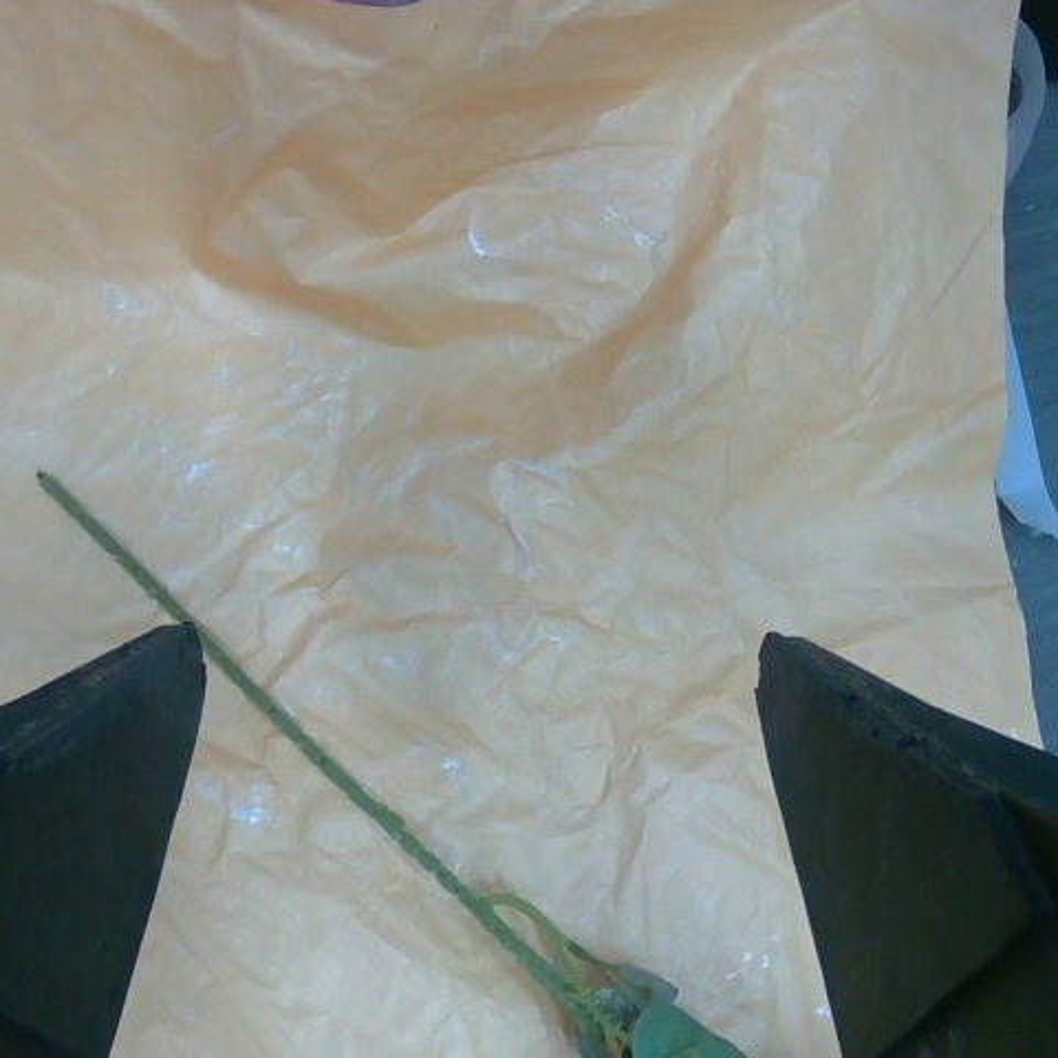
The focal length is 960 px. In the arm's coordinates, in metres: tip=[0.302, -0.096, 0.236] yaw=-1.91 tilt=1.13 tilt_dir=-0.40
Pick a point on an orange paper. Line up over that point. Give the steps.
Orange paper: pixel (441, 331)
Where the gripper would land: (401, 724)
Offset right in the picture ~ 0.012 m
Offset up in the picture ~ 0.150 m
Picture right, in the arm's axes = (cos(yaw), sin(yaw)) = (cos(-1.91), sin(-1.91)) = (-0.333, -0.943)
Picture up, in the arm's axes = (-sin(yaw), cos(yaw)) = (0.943, -0.333)
Move = offset right * picture right + offset up * picture up = 0.012 * (-0.333, -0.943) + 0.150 * (0.943, -0.333) = (0.137, -0.061) m
New position = tip + move = (0.302, -0.096) + (0.137, -0.061) = (0.439, -0.157) m
Length of the move = sqrt(0.137**2 + (-0.061)**2) = 0.150 m
Lined up before the move (within 0.02 m)? 0.150 >= 0.02, so no
